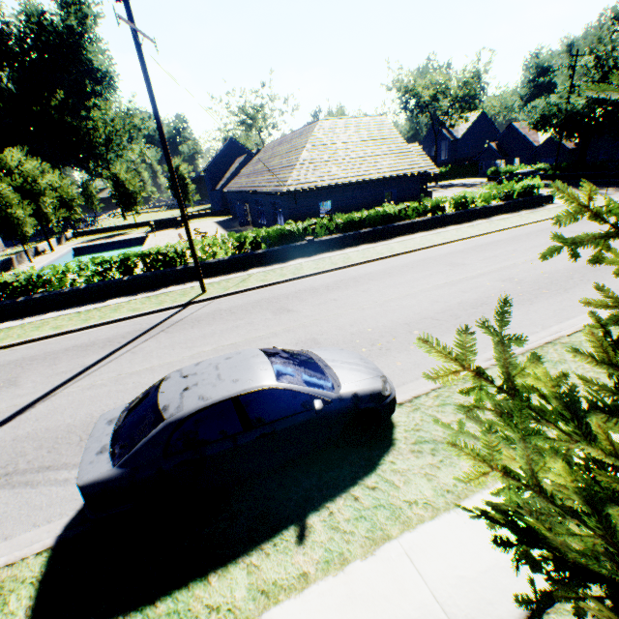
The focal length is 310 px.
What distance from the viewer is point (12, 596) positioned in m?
3.75

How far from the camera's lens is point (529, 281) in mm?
10812

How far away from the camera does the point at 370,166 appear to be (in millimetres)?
21172

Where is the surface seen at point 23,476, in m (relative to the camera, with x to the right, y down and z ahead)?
(-5.12, 2.99, 5.54)

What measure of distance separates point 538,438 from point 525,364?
381 mm

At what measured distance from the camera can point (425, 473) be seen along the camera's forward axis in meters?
4.59

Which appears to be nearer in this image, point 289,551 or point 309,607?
point 309,607

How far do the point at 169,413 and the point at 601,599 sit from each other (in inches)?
170

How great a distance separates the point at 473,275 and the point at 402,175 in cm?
1228

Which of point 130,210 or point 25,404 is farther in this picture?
point 130,210

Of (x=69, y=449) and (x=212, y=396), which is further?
(x=69, y=449)

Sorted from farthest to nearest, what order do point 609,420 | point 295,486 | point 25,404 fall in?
point 25,404 > point 295,486 > point 609,420

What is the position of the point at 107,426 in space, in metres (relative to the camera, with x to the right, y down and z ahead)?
(-3.08, 1.78, 4.72)

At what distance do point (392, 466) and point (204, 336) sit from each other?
23.1 ft

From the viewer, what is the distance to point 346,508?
4258mm

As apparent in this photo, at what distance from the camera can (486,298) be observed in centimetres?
1001

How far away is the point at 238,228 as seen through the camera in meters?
31.0

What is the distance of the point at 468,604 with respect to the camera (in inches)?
127

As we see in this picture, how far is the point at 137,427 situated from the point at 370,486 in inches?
134

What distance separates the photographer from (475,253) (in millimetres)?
14484

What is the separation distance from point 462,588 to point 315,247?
15791 mm

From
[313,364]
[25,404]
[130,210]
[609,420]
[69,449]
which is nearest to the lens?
[609,420]

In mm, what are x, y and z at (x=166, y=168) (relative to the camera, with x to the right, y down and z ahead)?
(-18610, -18358, 40375)
